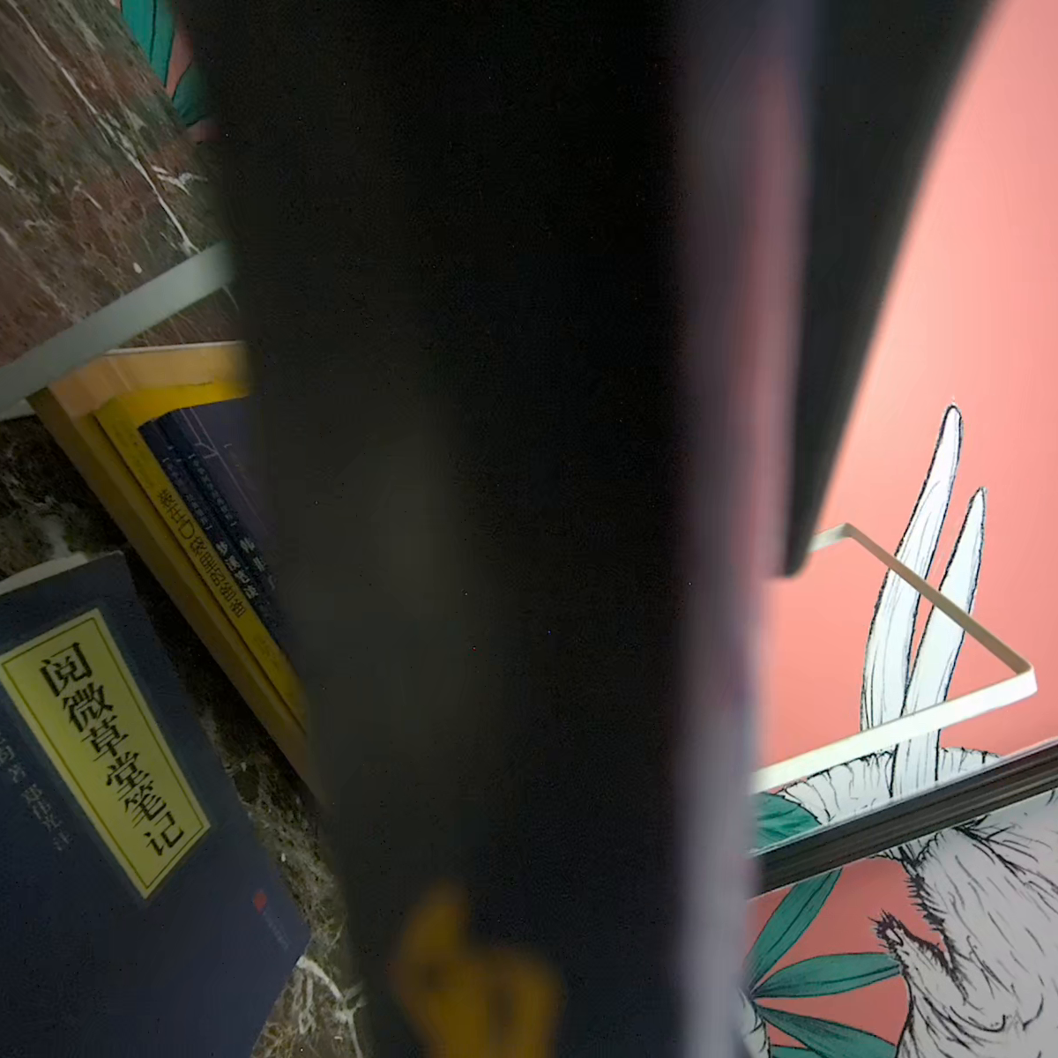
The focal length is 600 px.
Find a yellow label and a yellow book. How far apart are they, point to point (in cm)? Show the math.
Yellow label: at (68, 681), depth: about 19.2 cm
Yellow book: at (132, 409), depth: about 24.6 cm
Offset in the image plane: about 9.6 cm
Depth offset = 24.6 - 19.2 = 5.4 cm
Total distance = sqrt(offset in the image plane^2 + depth offset^2) = sqrt(9.6^2 + 5.4^2) = 11.0 cm
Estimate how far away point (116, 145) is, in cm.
38.5
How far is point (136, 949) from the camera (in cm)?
19.5
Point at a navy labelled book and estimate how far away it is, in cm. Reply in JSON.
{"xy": [15, 887], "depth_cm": 16.9}
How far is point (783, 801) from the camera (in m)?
0.75
